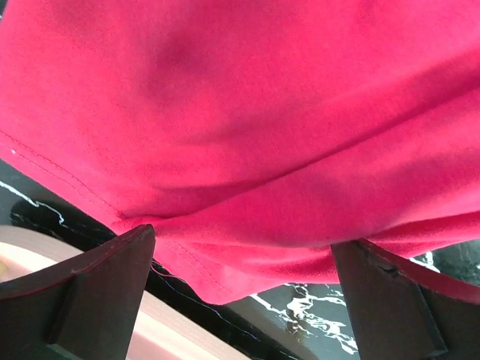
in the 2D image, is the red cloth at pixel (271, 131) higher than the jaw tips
Yes.
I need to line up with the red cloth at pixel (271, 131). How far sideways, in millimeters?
11 mm to the right.
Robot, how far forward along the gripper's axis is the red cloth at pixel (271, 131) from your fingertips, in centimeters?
1.0 cm from the fingertips.
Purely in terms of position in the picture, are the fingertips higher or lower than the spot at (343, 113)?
The fingertips are lower in the picture.
